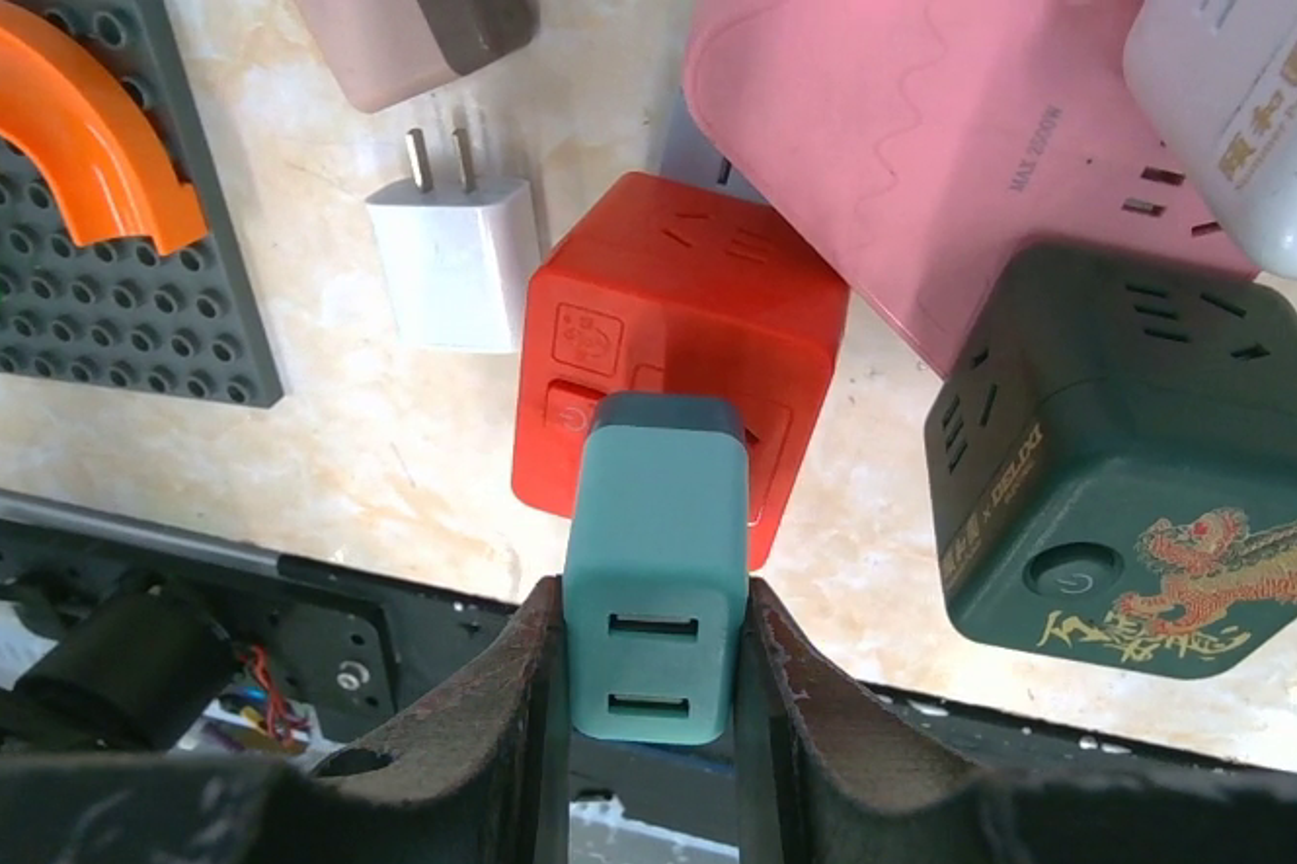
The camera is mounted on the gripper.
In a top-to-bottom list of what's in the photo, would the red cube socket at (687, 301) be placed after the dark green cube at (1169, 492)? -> No
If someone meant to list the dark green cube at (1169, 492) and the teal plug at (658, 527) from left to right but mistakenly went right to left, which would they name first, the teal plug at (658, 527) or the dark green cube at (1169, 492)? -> The dark green cube
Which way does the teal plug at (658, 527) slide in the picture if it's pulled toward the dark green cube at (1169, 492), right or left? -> Right
